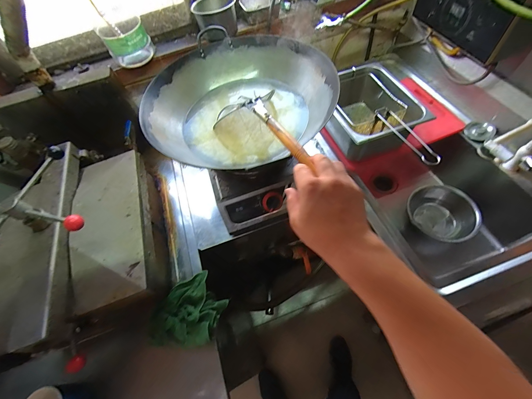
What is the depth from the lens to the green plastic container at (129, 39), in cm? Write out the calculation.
Edges: (116, 21), (141, 66)
True size across the view ≈ 17.3 cm
Size in pixels = √((141 − 116)² + (66 − 21)²) = 51 px
Focal length ≈ 250 px
Depth = focal length × true size / size in pixels = 250 × 17.3 / 51 = 84.8 cm
